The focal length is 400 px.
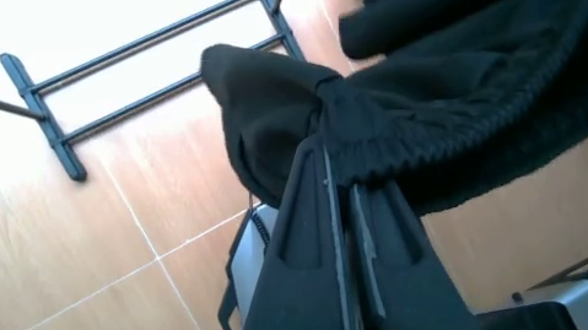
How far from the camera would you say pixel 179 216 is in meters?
1.23

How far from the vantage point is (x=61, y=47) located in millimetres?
1158

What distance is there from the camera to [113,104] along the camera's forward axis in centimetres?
118.9

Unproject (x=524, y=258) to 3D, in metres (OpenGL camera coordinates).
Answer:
(0.871, -0.353, -1.477)

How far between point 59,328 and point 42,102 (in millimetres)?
654

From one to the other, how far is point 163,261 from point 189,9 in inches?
30.47

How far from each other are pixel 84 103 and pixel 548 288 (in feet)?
3.94

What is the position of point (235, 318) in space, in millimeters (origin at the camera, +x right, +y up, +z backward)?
(-155, -403, -1053)

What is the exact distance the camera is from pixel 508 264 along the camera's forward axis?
1.46 metres

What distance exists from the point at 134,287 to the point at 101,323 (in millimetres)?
137

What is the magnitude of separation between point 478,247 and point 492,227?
92 mm

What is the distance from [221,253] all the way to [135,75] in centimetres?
59.9

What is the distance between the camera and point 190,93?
1.23 meters

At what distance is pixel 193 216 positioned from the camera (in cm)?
123.8

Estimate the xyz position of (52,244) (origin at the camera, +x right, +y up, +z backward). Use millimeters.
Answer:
(-698, -230, -1166)

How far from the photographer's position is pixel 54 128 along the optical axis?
3.756 feet

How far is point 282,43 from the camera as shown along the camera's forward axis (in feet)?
4.19

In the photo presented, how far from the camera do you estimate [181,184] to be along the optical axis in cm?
122.9
